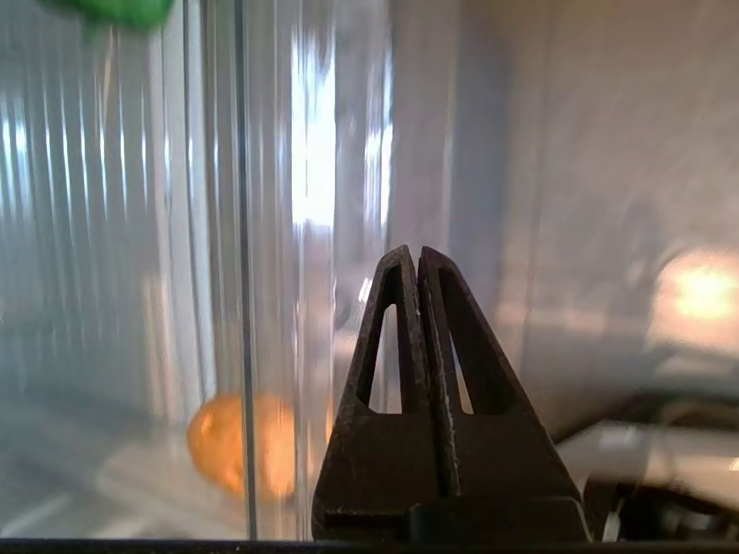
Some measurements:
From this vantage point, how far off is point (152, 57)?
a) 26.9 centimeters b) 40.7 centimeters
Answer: b
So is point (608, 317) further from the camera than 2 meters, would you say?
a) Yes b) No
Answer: b
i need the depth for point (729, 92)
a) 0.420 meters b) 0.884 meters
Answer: b
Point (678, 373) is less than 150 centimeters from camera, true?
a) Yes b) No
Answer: a
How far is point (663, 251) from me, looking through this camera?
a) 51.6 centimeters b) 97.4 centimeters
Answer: b
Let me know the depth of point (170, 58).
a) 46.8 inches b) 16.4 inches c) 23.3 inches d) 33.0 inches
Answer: b
